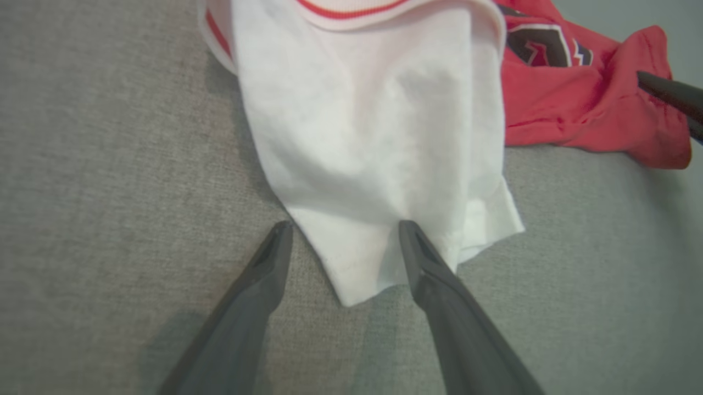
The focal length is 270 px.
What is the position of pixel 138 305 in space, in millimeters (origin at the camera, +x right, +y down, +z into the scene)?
(-61, 28, 76)

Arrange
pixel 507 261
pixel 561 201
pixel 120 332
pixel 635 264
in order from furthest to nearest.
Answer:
pixel 635 264 > pixel 561 201 > pixel 507 261 > pixel 120 332

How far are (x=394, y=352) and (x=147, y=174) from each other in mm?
107

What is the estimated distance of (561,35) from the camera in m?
0.154

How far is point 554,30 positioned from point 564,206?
0.108 metres

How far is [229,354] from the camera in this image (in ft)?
0.193

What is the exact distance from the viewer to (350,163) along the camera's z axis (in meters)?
0.091

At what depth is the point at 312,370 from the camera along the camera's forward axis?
9.2cm

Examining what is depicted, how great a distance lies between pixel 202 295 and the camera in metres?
0.083

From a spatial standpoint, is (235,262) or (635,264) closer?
(235,262)

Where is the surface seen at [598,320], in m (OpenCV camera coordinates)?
(0.153, 0.068, 0.160)

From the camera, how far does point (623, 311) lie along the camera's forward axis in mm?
175

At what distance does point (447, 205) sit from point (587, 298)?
0.457 feet

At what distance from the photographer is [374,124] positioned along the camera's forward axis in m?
0.095

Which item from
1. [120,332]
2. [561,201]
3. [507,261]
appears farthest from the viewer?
[561,201]

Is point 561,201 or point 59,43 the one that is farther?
point 561,201

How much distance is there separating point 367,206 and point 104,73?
99mm

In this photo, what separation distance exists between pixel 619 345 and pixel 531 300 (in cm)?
9.1

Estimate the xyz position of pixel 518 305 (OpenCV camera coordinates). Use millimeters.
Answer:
(84, 49, 134)

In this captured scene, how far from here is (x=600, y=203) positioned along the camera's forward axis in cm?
19.4

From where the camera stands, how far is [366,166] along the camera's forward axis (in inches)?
3.65

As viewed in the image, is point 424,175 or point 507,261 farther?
point 507,261
